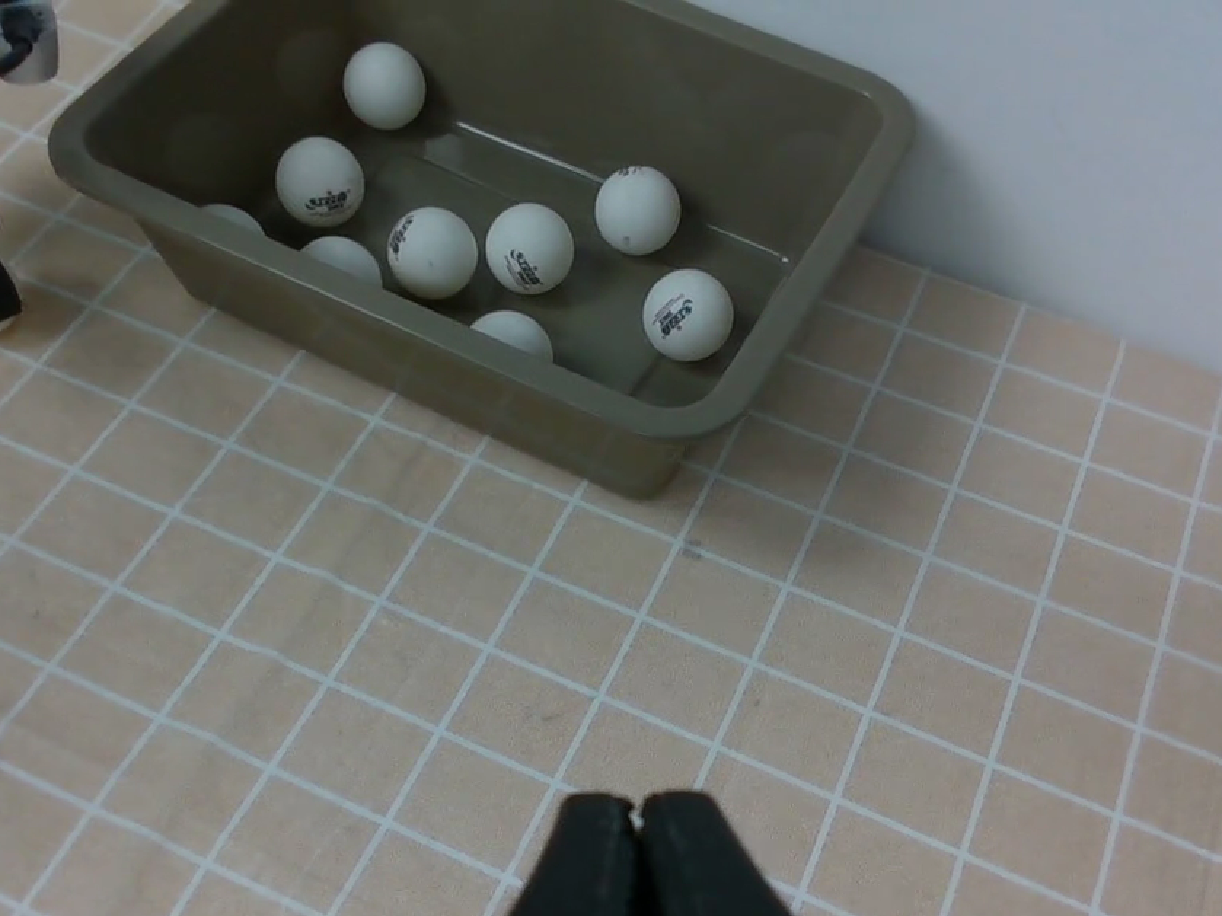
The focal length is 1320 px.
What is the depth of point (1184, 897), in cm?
47.2
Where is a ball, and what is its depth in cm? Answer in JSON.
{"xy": [315, 172], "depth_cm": 60.3}
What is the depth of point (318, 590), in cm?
52.3
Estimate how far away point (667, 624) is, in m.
0.523
